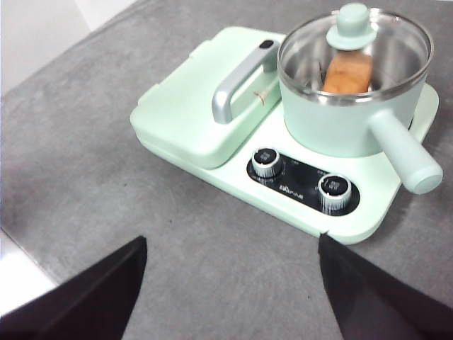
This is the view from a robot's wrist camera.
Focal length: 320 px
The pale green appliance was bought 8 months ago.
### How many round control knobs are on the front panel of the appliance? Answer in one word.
Two

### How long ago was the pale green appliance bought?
It was bought 8 months ago.

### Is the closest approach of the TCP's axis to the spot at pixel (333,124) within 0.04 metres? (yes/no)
no

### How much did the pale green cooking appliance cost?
The photo can't show what the appliance cost.

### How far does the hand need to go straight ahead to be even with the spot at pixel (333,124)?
0.223 metres

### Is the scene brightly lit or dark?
Brightly lit

